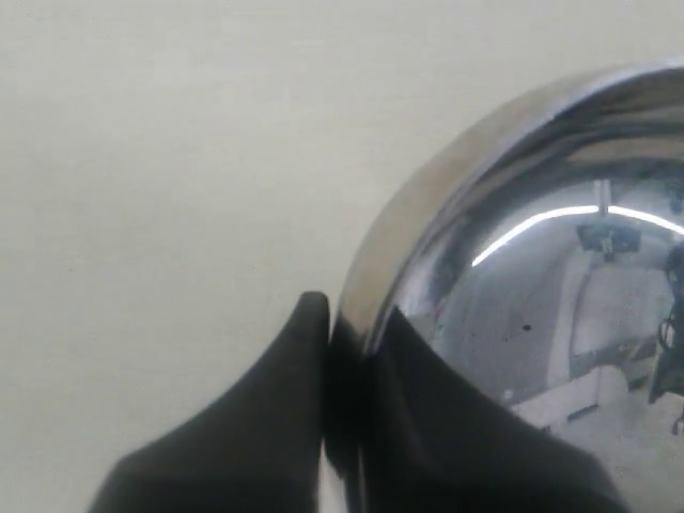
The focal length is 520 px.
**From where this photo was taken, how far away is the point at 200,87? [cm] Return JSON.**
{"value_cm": 18.1}

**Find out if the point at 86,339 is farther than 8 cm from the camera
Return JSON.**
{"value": true}

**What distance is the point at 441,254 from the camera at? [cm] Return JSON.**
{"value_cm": 13.9}

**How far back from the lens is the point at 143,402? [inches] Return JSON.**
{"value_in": 7.4}

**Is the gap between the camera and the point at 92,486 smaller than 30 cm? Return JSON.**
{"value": true}

